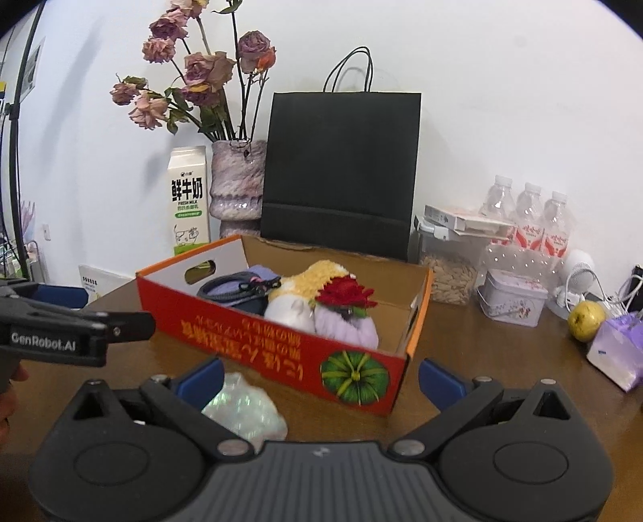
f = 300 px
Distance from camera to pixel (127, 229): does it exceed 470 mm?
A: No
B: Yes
B
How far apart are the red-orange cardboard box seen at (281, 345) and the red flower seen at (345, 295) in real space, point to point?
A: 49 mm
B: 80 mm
B
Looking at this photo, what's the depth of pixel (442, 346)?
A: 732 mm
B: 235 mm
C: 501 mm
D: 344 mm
D
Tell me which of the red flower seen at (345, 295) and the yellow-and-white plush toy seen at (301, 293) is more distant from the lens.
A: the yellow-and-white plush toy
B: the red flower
A
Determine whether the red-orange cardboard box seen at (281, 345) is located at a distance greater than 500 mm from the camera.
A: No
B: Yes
A
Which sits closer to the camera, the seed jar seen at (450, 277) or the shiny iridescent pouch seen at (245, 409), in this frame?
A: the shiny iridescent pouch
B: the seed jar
A
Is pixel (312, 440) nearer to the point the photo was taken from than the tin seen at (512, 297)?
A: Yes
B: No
A
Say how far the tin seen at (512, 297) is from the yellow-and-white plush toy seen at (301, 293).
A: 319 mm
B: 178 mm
A
